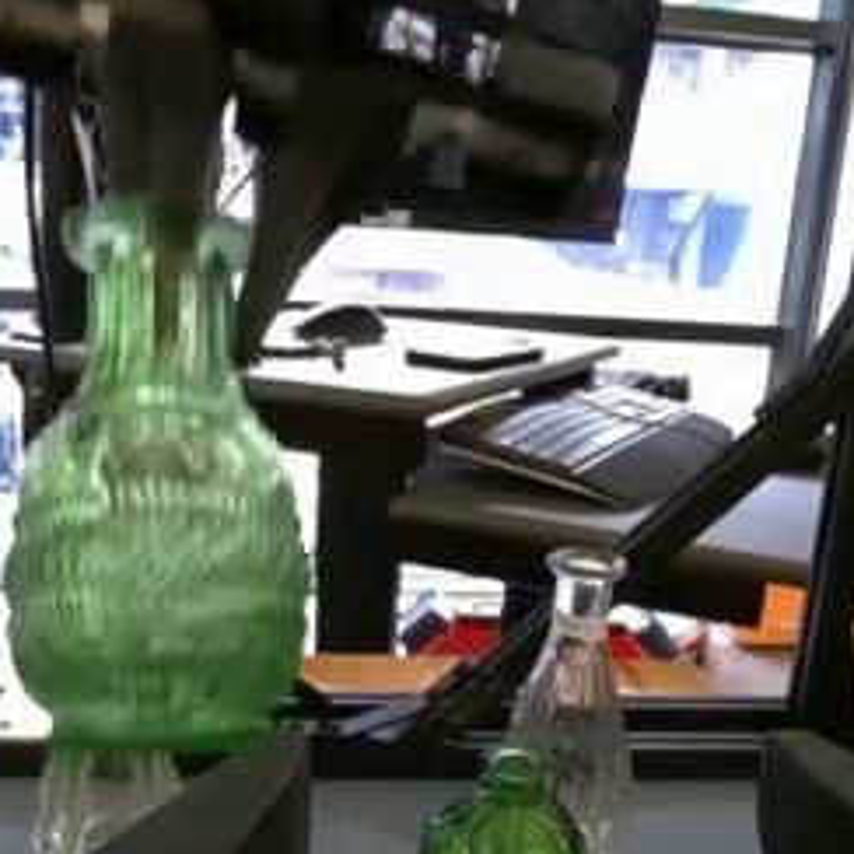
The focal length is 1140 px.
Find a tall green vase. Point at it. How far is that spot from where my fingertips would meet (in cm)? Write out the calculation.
Where the fingertips would meet: pixel (531, 777), depth ≈ 11.0 cm
Tall green vase: pixel (155, 568), depth ≈ 25.8 cm
Ahead = object depth - fingertip depth = 25.8 - 11.0 = 14.8 cm
Right of the fingertips ≈ -7.2 cm
Down from the fingertips ≈ -2.1 cm
Total distance = sqrt(ahead^2 + right^2 + down^2) = sqrt(14.8^2 + (-7.2)^2 + (-2.1)^2) = 16.6 cm
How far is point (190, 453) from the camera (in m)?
0.26
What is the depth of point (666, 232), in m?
3.24
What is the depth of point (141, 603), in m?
0.26
